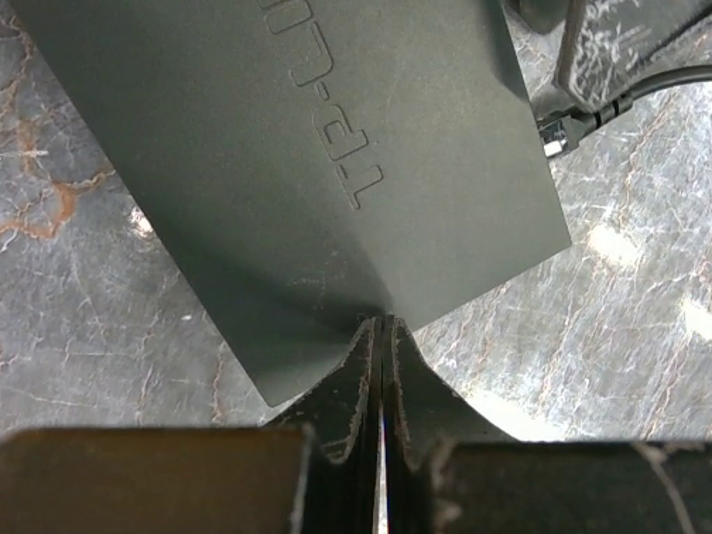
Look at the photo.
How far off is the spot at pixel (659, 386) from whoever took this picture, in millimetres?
That's 223 mm.
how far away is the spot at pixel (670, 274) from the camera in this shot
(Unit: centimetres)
Its depth is about 20.5 cm.
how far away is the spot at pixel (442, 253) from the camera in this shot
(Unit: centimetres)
Looks like 15.1 cm.
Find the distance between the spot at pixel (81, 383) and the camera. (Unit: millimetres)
Looks like 166 mm.
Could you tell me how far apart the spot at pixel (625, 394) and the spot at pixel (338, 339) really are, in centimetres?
It comes to 13.8 cm.
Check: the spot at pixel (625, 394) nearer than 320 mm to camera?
Yes
